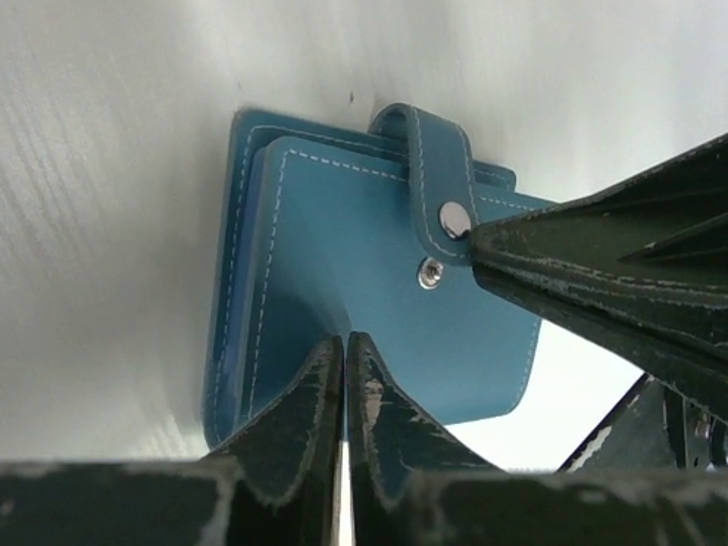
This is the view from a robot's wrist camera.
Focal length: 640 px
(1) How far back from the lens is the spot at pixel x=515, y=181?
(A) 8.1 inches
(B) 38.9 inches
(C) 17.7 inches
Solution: (A) 8.1 inches
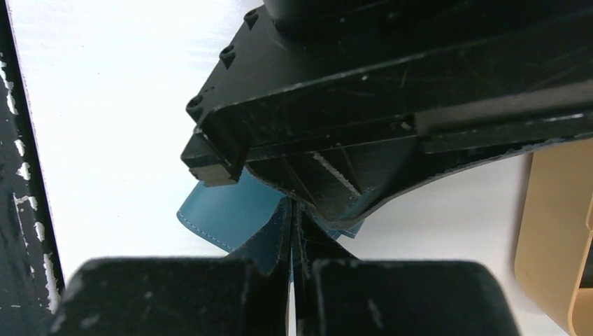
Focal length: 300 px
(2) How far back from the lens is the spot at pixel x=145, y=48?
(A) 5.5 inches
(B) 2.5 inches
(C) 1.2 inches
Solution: (A) 5.5 inches
